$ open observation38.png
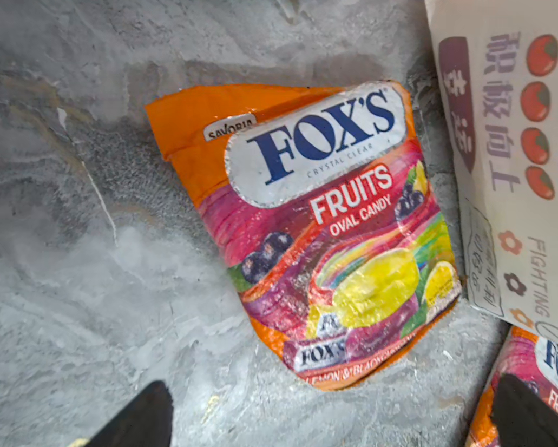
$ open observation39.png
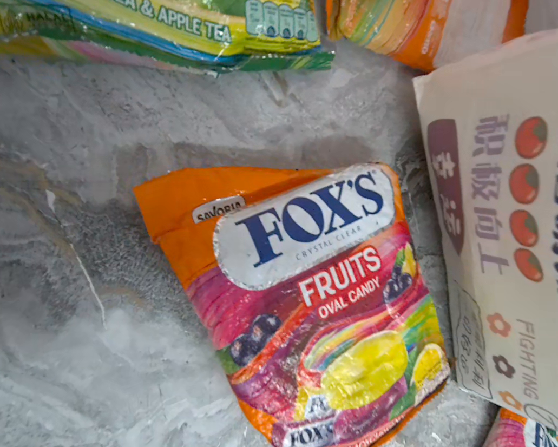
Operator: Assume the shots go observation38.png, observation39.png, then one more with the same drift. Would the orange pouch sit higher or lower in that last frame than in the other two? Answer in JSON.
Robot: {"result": "lower"}
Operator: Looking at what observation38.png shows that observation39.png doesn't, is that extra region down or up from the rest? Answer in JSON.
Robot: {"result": "down"}
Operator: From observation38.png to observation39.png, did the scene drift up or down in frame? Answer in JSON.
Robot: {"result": "down"}
